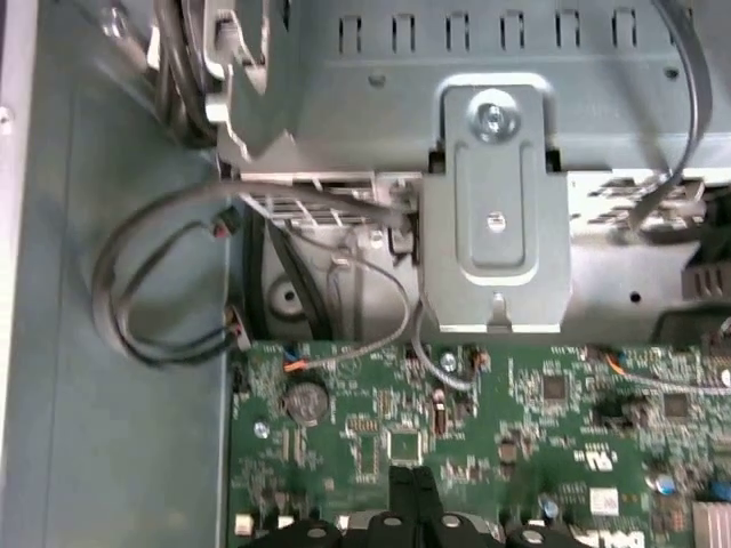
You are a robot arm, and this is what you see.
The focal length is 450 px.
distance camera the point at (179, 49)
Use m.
0.131 m
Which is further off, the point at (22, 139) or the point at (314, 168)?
the point at (314, 168)
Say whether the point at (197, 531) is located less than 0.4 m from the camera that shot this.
yes
